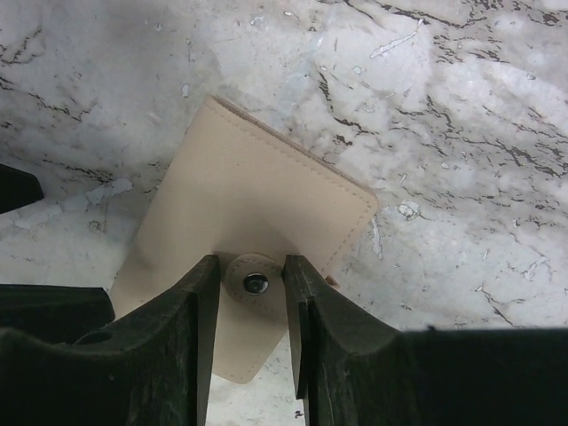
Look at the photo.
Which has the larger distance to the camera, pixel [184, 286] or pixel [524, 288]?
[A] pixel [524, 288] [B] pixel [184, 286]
A
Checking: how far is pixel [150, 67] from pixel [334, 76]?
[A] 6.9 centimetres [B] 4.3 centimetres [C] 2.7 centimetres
A
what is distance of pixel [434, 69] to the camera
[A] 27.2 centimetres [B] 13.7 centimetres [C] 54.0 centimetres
B
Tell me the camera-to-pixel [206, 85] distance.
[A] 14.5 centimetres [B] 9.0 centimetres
A
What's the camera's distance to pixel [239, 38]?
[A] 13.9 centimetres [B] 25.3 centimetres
A
